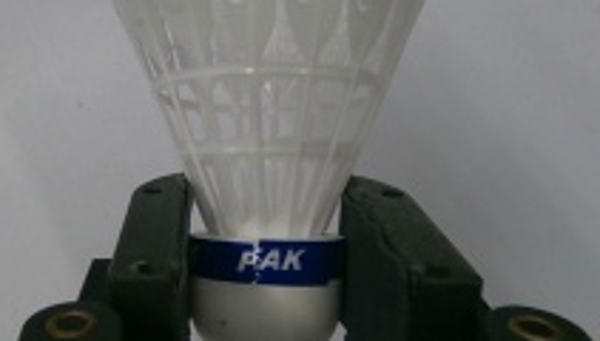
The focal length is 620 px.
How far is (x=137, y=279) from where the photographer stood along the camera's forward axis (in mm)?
71

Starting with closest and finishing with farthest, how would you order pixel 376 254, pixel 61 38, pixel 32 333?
pixel 32 333 → pixel 376 254 → pixel 61 38

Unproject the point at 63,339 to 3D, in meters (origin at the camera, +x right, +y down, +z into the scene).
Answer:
(-0.025, 0.018, 0.063)

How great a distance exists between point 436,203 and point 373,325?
0.128 m

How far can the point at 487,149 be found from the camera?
8.52 inches

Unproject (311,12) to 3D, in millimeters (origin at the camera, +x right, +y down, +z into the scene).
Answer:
(1, -20, 82)

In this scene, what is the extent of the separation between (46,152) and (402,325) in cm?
16.4

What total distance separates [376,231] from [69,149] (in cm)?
15.0

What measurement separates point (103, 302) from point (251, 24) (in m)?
0.040

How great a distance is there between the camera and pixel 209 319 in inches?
3.56

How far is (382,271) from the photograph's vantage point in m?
0.082

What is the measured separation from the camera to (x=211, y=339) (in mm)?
92

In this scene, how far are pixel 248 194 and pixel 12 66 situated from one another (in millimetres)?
166

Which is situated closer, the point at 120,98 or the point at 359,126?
the point at 359,126

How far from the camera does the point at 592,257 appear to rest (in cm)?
20.5

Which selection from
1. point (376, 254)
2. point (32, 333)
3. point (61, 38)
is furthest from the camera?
point (61, 38)

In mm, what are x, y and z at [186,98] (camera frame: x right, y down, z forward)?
(-16, -10, 85)

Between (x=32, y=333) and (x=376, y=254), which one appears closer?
(x=32, y=333)

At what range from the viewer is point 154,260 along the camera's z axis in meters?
0.076

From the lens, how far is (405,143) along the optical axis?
0.705ft

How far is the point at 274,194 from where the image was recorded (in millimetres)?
89

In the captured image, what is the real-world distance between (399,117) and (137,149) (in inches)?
3.54

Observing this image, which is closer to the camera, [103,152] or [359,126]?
[359,126]
